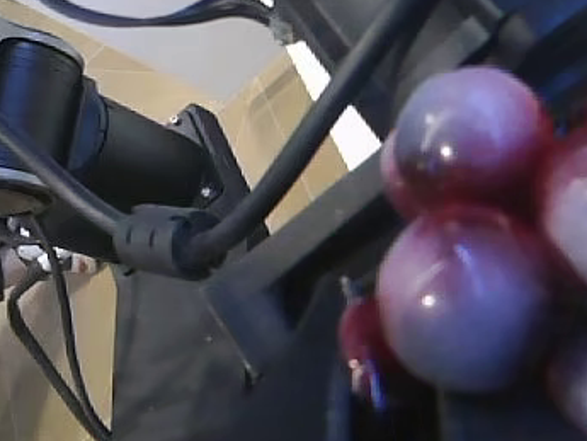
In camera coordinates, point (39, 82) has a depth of 464 mm.
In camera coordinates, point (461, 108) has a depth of 84 mm.
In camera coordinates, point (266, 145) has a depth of 1666 mm.
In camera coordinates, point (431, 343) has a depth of 78 mm.
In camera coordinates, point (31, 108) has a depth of 459 mm.
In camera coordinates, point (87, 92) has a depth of 500 mm.
